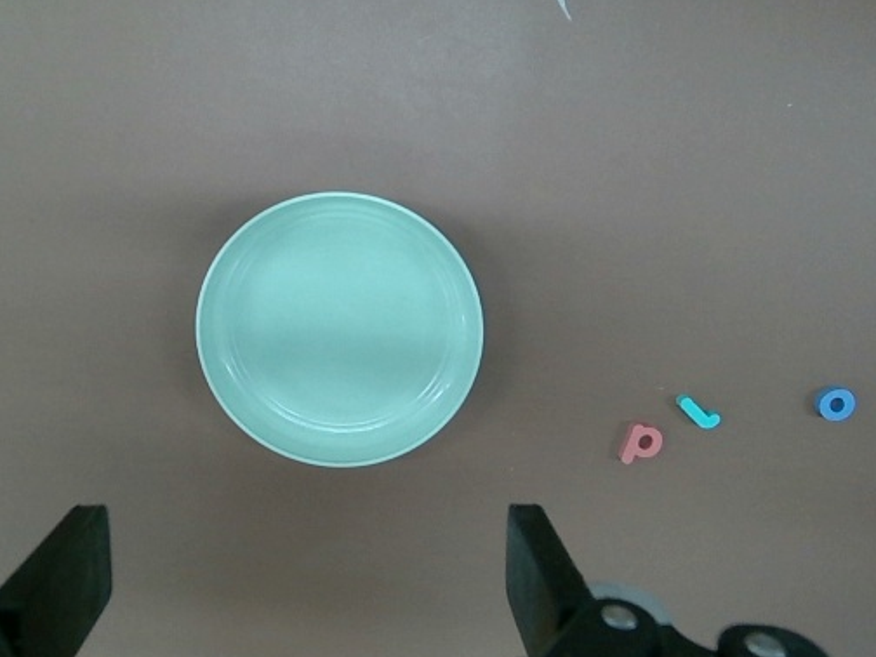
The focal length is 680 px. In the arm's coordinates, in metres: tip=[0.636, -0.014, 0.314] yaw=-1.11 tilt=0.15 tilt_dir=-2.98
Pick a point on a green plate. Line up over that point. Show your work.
Green plate: at (341, 313)
Where the gripper would land: (357, 249)
Error right in the image ≈ -0.012 m
Error up in the image ≈ -0.047 m
Image right, in the arm's axes = (cos(yaw), sin(yaw)) = (cos(-1.11), sin(-1.11)) = (0.445, -0.896)
Image up, in the arm's axes = (-sin(yaw), cos(yaw)) = (0.896, 0.445)
Move = error right × image right + error up × image up = -0.012 × (0.445, -0.896) + (-0.047) × (0.896, 0.445) = (-0.047, -0.010) m
New position = tip + move = (0.636, -0.014) + (-0.047, -0.010) = (0.589, -0.024) m
Distance to move = √((-0.047)² + (-0.010)²) = 0.048 m
Already lined up (within 0.02 m)? 0.048 ≥ 0.02, so no
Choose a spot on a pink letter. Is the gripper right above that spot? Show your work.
Pink letter: at (643, 440)
Where the gripper would land: (357, 249)
Error right in the image ≈ 0.210 m
Error up in the image ≈ -0.149 m
Image right, in the arm's axes = (cos(yaw), sin(yaw)) = (cos(-1.11), sin(-1.11)) = (0.445, -0.896)
Image up, in the arm's axes = (-sin(yaw), cos(yaw)) = (0.896, 0.445)
Move = error right × image right + error up × image up = 0.210 × (0.445, -0.896) + (-0.149) × (0.896, 0.445) = (-0.040, -0.254) m
New position = tip + move = (0.636, -0.014) + (-0.040, -0.254) = (0.596, -0.268) m
Distance to move = √((-0.040)² + (-0.254)²) = 0.257 m
Lined up (within 0.02 m)? 0.257 ≥ 0.02, so no
